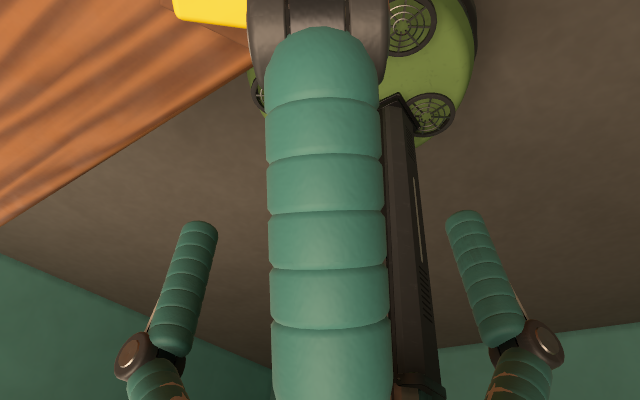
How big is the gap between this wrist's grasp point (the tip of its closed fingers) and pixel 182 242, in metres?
0.059

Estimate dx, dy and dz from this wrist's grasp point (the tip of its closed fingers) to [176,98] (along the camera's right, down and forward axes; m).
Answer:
(-0.143, -0.088, 0.255)

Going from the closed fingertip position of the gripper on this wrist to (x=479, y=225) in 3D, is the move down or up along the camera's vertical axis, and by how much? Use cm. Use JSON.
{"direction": "down", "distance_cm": 2.0}

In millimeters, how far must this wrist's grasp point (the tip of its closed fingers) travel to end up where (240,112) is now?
1252

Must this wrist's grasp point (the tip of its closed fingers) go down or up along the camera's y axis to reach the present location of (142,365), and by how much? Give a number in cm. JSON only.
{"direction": "down", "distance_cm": 5.8}

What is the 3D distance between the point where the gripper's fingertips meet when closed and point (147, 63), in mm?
298

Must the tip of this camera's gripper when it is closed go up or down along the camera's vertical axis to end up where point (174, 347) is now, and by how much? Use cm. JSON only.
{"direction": "down", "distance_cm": 5.5}

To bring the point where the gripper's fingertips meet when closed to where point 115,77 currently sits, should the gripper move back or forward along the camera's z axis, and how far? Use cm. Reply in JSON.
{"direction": "forward", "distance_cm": 24.1}

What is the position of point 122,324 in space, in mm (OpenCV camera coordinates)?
(-1338, 844, 2694)

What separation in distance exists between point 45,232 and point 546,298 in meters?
2.697

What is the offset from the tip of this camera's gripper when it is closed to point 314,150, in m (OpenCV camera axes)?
(-0.003, 0.006, -0.091)

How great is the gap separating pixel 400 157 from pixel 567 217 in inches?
46.42

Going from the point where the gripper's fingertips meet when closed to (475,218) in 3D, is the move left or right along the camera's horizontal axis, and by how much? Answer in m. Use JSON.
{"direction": "right", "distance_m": 0.053}

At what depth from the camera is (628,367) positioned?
2.286m

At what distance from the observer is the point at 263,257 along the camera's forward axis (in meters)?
2.075

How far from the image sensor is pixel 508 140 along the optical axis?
133.7 centimetres

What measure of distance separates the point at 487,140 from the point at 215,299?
1914mm

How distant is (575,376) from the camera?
7.888ft

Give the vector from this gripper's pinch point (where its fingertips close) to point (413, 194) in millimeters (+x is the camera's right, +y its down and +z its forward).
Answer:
(186, 0, 670)

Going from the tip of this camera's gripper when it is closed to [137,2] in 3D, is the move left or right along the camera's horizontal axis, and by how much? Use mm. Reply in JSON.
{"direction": "left", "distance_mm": 147}
